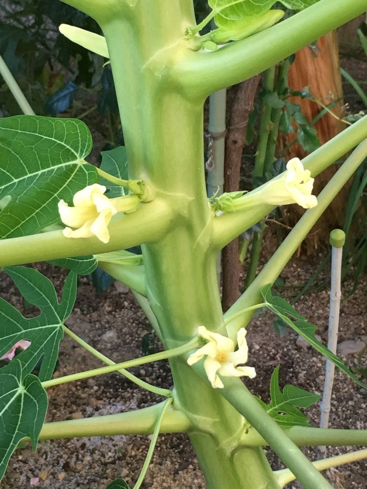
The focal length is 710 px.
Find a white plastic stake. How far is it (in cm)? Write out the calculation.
Position in the image: (333, 323)
Edges: (323, 456), (339, 229)
Apparent span = sqrt((339 - 323)^2 + (456 - 229)^2) = 228 px
Real span ≈ 35.1 cm
Distance from the camera = focal length * real span / apparent span = 710 * 35.1 / 228 = 109.3 cm
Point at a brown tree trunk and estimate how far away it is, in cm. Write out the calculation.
Position in the image: (233, 181)
Edges: (225, 310), (245, 81)
Apparent span = sqrt((245 - 225)^2 + (310 - 81)^2) = 230 px
Real span ≈ 39.6 cm
Distance from the camera = focal length * real span / apparent span = 710 * 39.6 / 230 = 122.2 cm
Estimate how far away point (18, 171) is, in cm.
64.5
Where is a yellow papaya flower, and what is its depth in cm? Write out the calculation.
Position in the image: (93, 212)
Edges: (63, 222), (138, 197)
Apparent span = sqrt((138 - 63)^2 + (222 - 197)^2) = 79 px
Real span ≈ 6.5 cm
Distance from the camera = focal length * real span / apparent span = 710 * 6.5 / 79 = 58.4 cm
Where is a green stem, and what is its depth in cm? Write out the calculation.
Position in the image: (125, 364)
Edges: (43, 386), (198, 344)
Apparent span = sqrt((198 - 43)^2 + (386 - 344)^2) = 161 px
Real span ≈ 17.1 cm
Distance from the camera = focal length * real span / apparent span = 710 * 17.1 / 161 = 75.4 cm
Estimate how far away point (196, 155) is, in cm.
68.8
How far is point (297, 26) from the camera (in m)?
0.582
